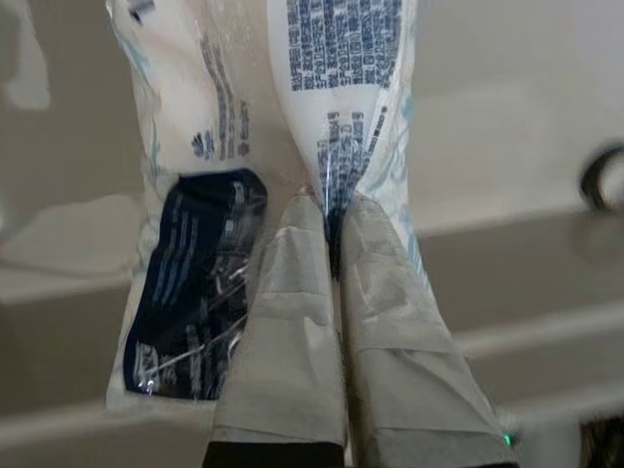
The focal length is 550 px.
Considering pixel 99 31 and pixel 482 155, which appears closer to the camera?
pixel 99 31

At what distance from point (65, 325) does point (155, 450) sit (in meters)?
0.16

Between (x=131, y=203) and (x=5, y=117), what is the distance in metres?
0.11

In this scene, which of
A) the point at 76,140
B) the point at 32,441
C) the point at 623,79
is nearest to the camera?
the point at 32,441

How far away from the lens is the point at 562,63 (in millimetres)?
489

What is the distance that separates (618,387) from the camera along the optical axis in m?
0.36

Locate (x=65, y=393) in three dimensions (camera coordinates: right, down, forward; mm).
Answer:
(-172, 111, 372)

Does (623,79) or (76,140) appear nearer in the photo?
(76,140)

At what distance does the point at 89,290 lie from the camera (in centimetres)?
46.7

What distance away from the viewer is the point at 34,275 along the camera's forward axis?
1.483 ft

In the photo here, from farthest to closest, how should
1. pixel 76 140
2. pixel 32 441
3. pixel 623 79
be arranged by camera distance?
pixel 623 79 → pixel 76 140 → pixel 32 441

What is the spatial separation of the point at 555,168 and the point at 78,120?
429 millimetres

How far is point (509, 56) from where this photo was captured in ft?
1.56

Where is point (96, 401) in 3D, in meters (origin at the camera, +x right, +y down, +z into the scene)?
(-0.146, 0.114, 0.364)

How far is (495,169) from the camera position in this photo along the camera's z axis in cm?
51.9

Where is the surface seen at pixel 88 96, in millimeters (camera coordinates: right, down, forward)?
(-170, -104, 407)

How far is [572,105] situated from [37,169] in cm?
46.6

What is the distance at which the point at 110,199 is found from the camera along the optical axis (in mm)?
443

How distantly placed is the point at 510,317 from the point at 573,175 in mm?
202

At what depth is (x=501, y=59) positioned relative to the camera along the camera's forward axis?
0.47 meters

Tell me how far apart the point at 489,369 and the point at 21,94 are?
388 millimetres

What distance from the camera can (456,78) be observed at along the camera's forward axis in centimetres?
47.1

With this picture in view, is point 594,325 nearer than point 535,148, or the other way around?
point 594,325
